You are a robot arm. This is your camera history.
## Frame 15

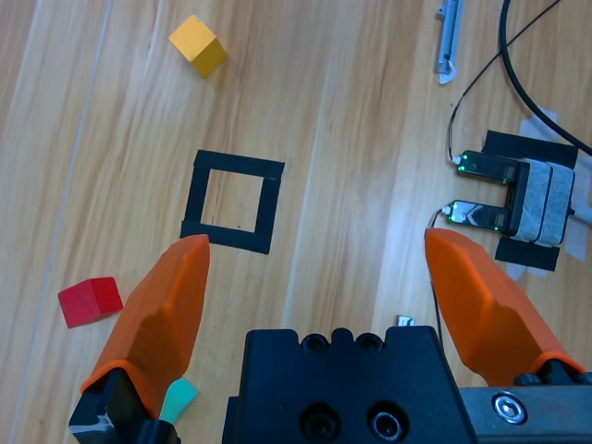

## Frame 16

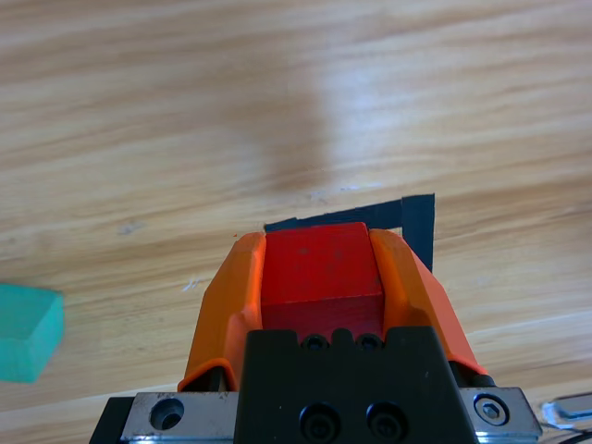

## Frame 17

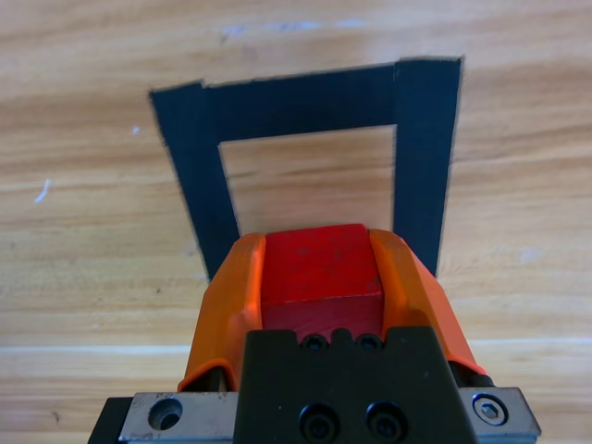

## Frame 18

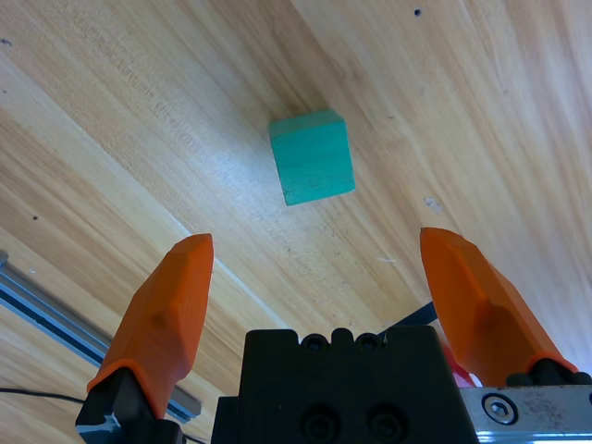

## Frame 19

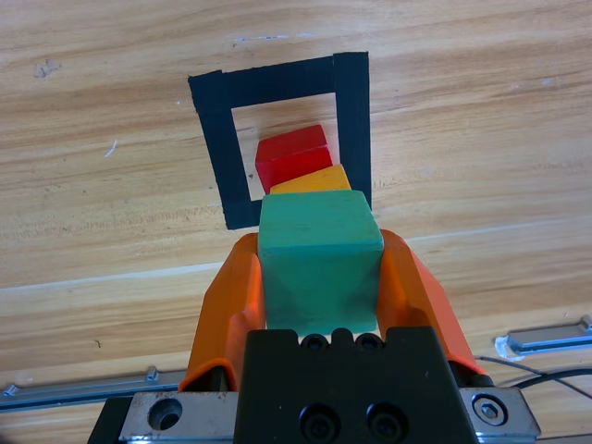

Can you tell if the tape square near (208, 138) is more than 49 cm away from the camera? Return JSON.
{"value": false}
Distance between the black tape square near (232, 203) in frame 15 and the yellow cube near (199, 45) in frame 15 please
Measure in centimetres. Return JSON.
{"value_cm": 17.2}
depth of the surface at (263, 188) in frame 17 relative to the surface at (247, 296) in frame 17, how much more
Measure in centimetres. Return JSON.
{"value_cm": 3.7}
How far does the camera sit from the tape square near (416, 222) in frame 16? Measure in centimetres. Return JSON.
{"value_cm": 22.4}
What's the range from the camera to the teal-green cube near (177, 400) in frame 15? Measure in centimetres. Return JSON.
{"value_cm": 36.4}
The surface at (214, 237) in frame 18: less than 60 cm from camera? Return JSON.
{"value": true}
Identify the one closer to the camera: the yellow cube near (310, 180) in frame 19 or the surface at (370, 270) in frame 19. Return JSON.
{"value": "surface at (370, 270) in frame 19"}
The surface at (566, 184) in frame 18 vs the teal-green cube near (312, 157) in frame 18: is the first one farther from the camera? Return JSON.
{"value": true}
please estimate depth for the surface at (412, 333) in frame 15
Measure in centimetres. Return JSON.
{"value_cm": 7.9}
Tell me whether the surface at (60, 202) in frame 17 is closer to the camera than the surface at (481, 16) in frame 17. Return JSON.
{"value": false}
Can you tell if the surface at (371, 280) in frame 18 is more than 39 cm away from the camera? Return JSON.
{"value": false}
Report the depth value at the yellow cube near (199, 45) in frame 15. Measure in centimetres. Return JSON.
{"value_cm": 38.4}
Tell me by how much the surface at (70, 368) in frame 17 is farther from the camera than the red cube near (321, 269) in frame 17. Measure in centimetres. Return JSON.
{"value_cm": 9.0}
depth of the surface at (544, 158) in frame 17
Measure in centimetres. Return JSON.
{"value_cm": 12.5}
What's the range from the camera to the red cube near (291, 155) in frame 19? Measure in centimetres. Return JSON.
{"value_cm": 18.8}
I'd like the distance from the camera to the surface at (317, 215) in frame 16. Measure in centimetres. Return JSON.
{"value_cm": 21.7}
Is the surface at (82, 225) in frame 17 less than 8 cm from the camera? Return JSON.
{"value": false}
